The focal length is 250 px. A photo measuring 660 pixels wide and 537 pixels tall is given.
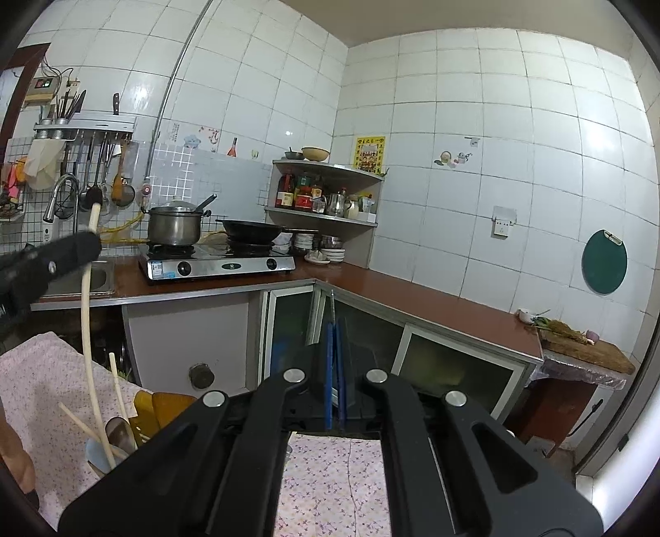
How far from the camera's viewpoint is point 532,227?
104.6 cm

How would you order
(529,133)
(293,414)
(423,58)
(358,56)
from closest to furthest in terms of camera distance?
(293,414), (529,133), (423,58), (358,56)

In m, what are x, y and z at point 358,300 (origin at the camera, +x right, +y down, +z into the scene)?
(0.129, 0.164, 1.131)

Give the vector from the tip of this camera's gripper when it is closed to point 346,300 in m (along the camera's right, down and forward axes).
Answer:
(0.077, 0.138, 1.049)

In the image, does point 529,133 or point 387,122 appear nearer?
point 529,133

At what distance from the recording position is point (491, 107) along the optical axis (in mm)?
1104

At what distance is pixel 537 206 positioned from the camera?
3.329 feet

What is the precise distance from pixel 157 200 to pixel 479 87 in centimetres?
201.6

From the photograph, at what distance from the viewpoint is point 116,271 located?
0.787 metres

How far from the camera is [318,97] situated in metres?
1.705

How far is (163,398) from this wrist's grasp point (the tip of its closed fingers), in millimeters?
151

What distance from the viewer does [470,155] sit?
49.15 inches

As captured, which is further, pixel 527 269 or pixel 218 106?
pixel 218 106

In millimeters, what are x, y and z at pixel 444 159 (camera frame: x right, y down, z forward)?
(705, -638, 1362)

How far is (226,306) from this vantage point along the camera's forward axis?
101.2 centimetres

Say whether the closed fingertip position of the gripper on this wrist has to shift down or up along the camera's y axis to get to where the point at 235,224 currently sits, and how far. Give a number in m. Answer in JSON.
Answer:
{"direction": "up", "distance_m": 0.222}

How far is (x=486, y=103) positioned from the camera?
1119 millimetres

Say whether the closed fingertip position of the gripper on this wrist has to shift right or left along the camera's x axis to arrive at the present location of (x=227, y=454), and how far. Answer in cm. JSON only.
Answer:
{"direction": "left", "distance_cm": 3.1}

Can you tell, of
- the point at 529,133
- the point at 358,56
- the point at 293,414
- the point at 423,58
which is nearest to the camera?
the point at 293,414

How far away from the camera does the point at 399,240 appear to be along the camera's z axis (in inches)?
63.07

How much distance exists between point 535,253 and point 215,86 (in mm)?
2030

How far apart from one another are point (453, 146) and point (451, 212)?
421 millimetres

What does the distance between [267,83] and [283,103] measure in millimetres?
196

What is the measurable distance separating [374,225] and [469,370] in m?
1.106

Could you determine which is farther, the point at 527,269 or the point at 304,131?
the point at 304,131

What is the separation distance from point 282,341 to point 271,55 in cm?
183.1

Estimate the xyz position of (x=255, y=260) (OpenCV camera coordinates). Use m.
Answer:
(-0.326, -0.011, 1.094)
